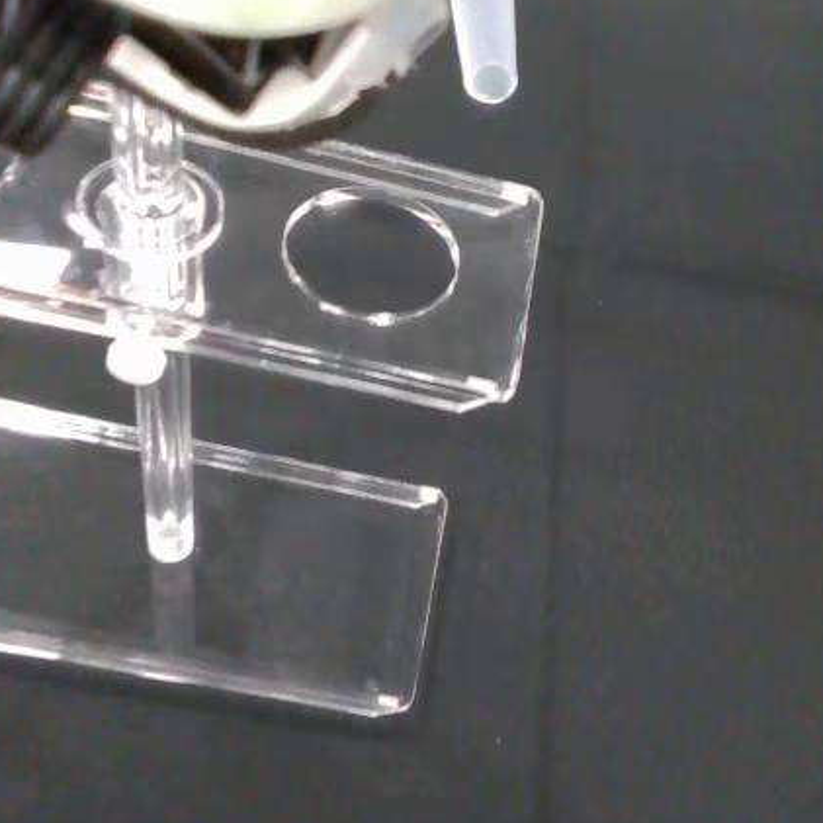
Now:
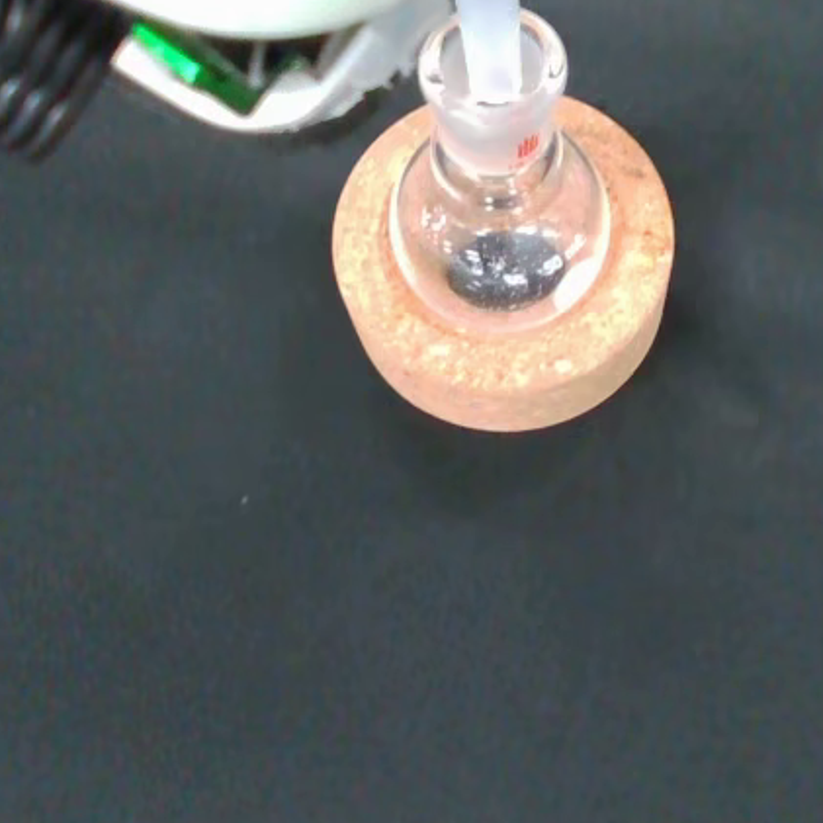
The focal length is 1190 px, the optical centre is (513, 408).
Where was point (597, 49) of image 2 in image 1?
out of view
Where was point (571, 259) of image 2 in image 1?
out of view
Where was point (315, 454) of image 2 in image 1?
out of view
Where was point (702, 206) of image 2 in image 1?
out of view
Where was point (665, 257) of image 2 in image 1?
out of view
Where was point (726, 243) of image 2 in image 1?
out of view
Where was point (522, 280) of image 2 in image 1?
out of view
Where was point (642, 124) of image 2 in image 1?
out of view
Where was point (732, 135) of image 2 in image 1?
out of view
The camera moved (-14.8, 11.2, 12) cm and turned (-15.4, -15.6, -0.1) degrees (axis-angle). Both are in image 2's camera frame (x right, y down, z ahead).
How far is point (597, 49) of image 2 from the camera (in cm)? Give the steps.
Match in image 1: out of view, so can't triangulate
Depth ≈ 32.8 cm
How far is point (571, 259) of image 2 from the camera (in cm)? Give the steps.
Match in image 1: out of view, so can't triangulate
Depth ≈ 26.6 cm
